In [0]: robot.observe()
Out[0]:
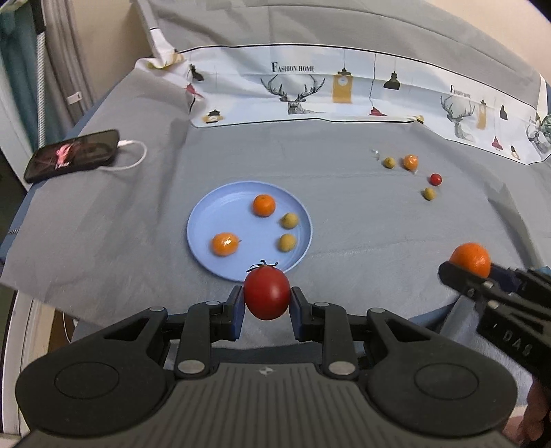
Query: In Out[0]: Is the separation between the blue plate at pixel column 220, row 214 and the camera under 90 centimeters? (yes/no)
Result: yes
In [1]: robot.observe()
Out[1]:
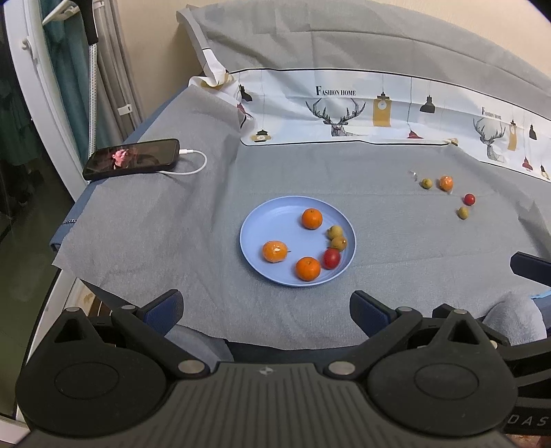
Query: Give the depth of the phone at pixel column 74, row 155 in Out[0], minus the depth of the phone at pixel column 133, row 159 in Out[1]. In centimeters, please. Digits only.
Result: -7.2
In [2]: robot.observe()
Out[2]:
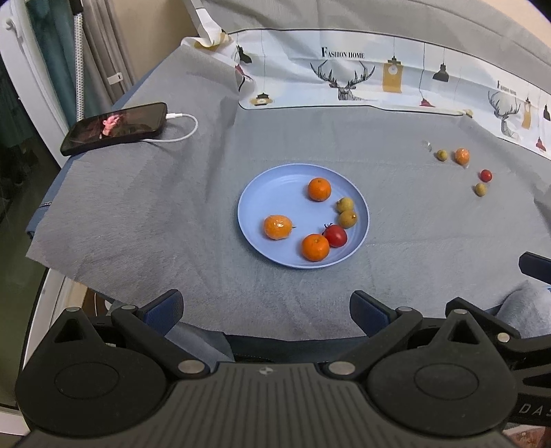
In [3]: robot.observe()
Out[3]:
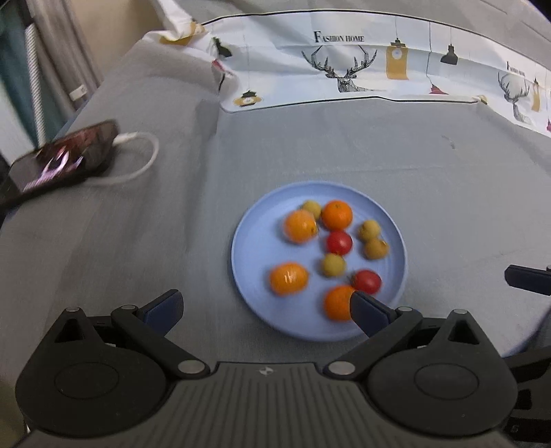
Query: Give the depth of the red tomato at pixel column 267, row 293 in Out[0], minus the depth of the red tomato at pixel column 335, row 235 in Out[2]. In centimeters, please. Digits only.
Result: -21.6
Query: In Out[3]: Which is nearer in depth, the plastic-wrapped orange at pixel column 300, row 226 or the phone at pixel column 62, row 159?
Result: phone
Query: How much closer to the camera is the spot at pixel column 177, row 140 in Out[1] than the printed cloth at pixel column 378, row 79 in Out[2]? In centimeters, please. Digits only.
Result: 21.8
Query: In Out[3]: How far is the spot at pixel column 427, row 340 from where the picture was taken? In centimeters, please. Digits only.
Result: 7.9
